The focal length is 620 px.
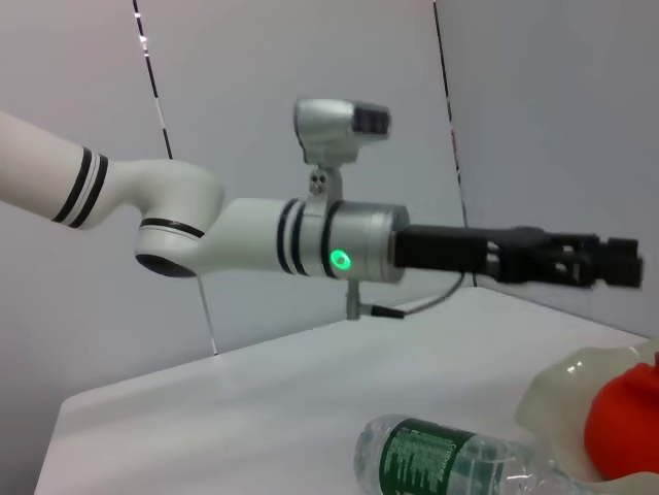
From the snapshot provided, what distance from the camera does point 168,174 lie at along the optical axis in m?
0.508

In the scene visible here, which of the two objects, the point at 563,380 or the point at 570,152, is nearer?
the point at 563,380

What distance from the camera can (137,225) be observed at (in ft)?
2.610

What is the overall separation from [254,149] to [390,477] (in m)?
0.530

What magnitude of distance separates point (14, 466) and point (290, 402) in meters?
0.402

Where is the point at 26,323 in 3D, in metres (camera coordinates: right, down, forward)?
(-0.378, 0.090, 0.767)

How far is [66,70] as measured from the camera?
0.745 metres

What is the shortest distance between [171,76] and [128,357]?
0.363 m

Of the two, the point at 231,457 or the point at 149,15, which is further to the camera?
the point at 149,15

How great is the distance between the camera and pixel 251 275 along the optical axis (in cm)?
85.4

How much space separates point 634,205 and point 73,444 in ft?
1.985

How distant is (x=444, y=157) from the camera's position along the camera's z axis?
0.912 metres

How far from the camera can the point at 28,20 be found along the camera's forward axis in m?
0.724

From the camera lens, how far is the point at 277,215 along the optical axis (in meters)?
0.478

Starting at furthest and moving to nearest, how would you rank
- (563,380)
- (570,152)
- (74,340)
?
(74,340) → (570,152) → (563,380)

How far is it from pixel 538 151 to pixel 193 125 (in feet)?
1.398

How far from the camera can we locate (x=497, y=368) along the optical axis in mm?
633

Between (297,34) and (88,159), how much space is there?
0.416 meters

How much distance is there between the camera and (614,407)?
16.09 inches

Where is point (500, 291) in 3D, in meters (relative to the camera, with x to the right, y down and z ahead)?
(0.234, 0.060, 0.890)

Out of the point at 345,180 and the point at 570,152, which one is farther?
the point at 345,180

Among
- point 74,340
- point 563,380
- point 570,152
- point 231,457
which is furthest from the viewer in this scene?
point 74,340

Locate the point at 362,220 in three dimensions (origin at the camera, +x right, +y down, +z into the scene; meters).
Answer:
(0.019, -0.021, 0.451)
